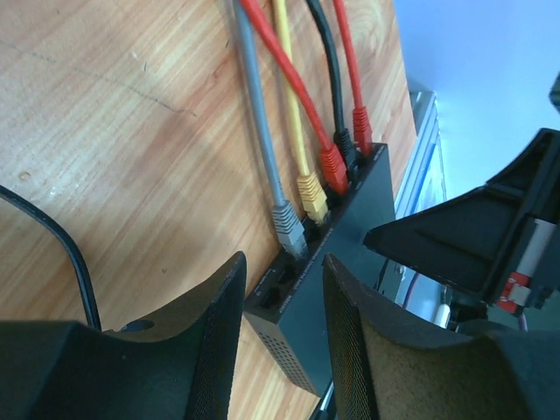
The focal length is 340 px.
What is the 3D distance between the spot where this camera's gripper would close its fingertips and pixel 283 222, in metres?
0.03

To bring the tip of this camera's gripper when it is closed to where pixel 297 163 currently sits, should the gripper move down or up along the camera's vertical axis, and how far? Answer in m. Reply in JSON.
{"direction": "up", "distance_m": 0.048}

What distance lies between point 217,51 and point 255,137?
4.4cm

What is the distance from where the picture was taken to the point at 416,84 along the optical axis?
437 mm

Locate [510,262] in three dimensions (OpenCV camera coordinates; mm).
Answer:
(117, 26, 176)

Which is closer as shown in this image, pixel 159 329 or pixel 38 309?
pixel 159 329

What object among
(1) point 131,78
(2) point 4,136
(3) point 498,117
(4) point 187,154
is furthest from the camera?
(3) point 498,117

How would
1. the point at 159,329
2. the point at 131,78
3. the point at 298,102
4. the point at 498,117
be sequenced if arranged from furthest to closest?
the point at 498,117 > the point at 298,102 > the point at 131,78 > the point at 159,329

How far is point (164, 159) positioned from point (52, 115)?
39 millimetres

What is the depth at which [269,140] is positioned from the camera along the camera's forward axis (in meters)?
0.16

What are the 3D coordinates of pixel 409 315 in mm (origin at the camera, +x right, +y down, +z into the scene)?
(31, 26, 84)

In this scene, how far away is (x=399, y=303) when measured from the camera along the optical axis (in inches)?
16.88

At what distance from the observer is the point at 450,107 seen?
448mm

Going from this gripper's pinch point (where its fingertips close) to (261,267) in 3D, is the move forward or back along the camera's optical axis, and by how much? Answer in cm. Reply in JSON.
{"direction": "forward", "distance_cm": 4.4}

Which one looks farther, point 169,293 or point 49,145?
point 169,293

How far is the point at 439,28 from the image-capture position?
14.17 inches

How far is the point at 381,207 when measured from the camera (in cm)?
26.6

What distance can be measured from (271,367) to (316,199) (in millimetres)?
113

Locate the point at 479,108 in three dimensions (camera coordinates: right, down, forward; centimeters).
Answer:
(24.7, -13.3, 43.0)

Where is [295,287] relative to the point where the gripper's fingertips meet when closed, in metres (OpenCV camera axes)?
(0.006, 0.019, 0.032)

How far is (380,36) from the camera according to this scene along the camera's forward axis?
0.27m

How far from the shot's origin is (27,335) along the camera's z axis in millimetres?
33

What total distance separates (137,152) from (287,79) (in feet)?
0.26

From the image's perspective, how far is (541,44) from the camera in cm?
33.5

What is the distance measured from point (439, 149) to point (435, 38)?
0.574 feet

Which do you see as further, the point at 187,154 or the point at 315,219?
the point at 315,219

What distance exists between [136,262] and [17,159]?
5.1 cm
